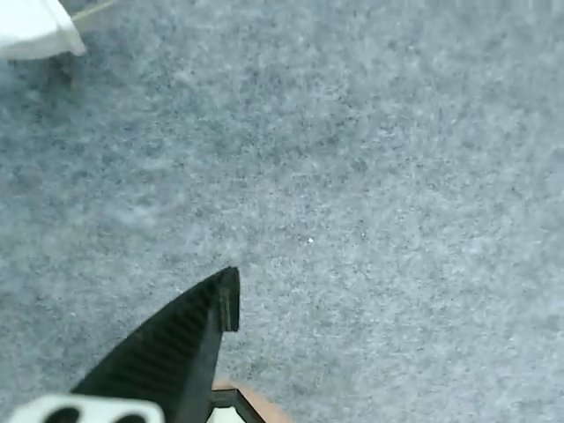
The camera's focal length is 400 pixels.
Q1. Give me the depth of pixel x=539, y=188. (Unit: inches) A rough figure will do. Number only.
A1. 6

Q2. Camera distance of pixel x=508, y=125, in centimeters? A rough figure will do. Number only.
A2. 15

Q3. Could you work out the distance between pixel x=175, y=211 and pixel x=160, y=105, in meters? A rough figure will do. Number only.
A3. 0.04

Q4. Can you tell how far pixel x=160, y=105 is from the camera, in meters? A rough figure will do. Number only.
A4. 0.15

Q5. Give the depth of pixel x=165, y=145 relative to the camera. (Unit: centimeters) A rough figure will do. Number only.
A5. 15

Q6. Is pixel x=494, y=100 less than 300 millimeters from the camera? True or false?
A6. true

